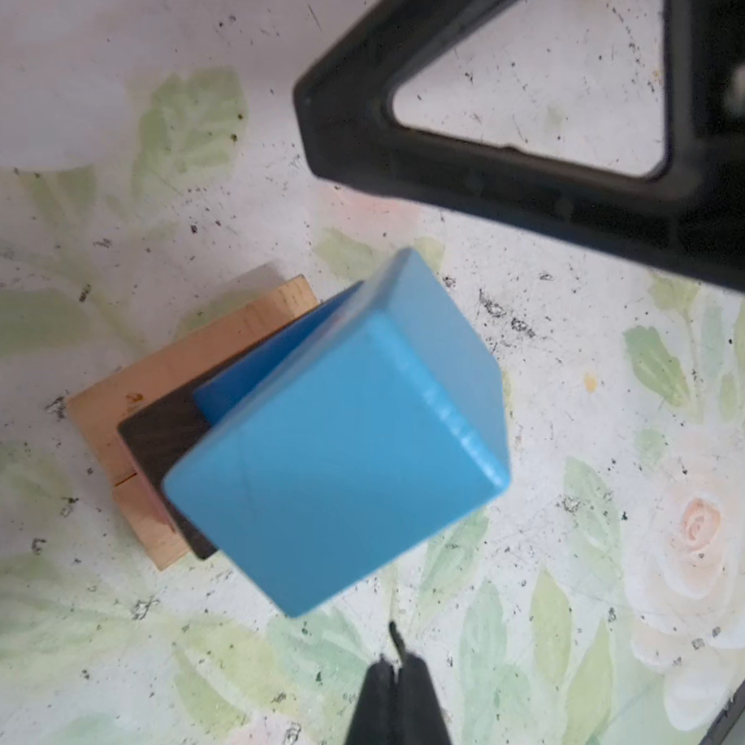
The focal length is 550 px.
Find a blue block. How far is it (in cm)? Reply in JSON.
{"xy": [361, 450], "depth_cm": 6.8}
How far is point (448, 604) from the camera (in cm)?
20.3
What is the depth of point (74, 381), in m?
0.15
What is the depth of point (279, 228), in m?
0.19
